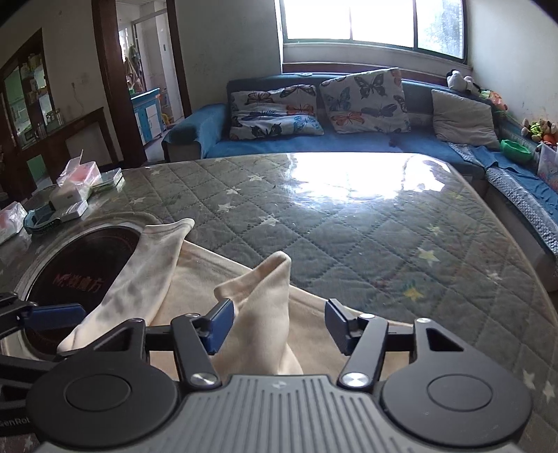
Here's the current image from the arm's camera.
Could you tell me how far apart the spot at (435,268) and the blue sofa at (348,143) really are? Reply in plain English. About 132.3 cm, straight-line.
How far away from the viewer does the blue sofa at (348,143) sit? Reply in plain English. 138.8 cm.
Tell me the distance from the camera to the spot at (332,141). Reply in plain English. Around 140.5 cm.
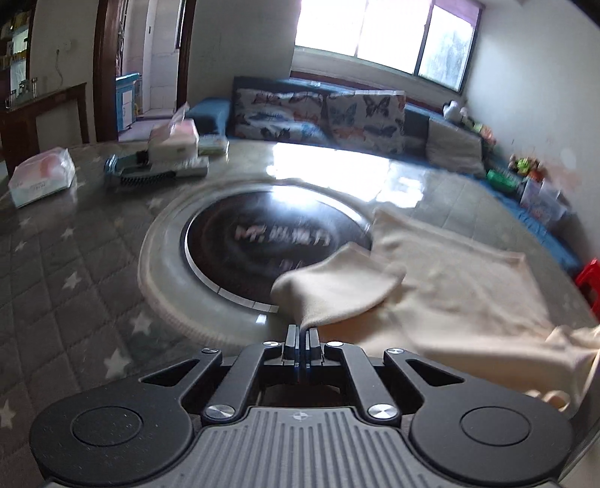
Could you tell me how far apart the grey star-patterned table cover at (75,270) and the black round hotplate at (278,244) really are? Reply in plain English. About 23.8 cm, straight-line.
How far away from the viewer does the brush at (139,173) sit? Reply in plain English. 37.3 cm.
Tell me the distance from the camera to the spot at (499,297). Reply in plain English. Around 29.6 cm.
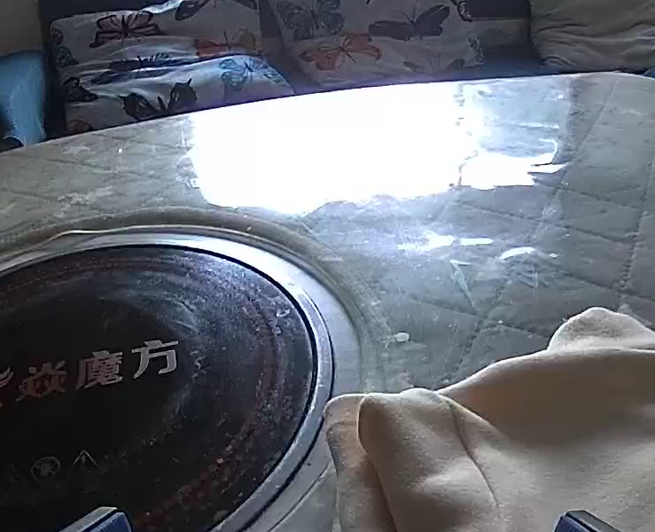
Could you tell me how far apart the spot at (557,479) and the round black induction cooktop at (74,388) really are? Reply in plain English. About 18.8 cm, straight-line.
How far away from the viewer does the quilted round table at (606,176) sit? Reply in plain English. 40.8 cm.
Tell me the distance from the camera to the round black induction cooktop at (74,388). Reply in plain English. Around 25.2 cm.
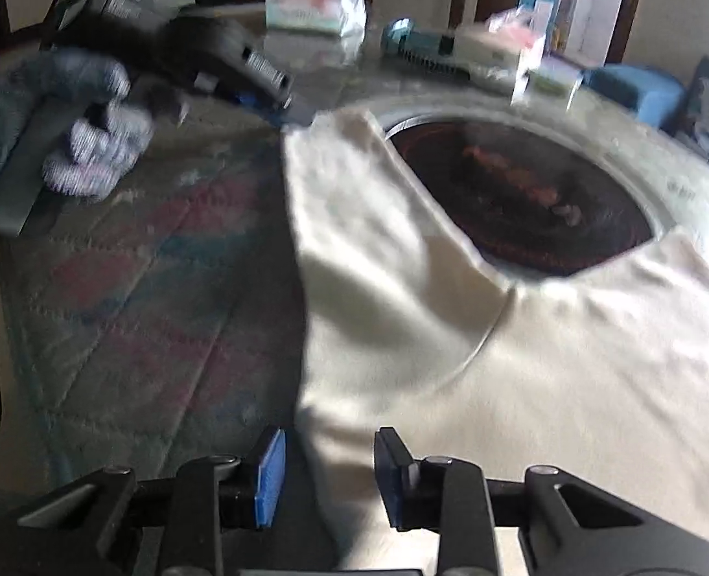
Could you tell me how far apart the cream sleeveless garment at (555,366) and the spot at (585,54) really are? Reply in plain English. About 475.3 cm, straight-line.
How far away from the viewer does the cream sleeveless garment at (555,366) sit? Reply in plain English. 20.1 cm.
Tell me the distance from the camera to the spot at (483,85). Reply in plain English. Around 48.6 cm.
